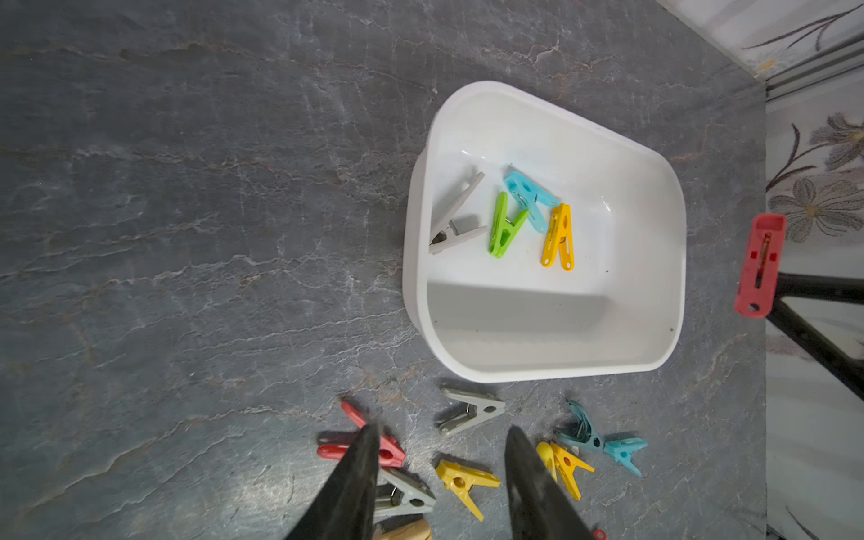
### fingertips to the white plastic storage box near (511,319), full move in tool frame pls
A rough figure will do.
0.06 m right, 0.06 m down and 0.14 m forward

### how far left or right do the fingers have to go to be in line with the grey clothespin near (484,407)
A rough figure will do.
0.03 m right

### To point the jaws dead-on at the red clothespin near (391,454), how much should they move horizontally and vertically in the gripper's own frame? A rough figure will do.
0.03 m left and 0.11 m down

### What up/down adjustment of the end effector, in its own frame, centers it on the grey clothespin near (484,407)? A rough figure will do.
0.10 m down

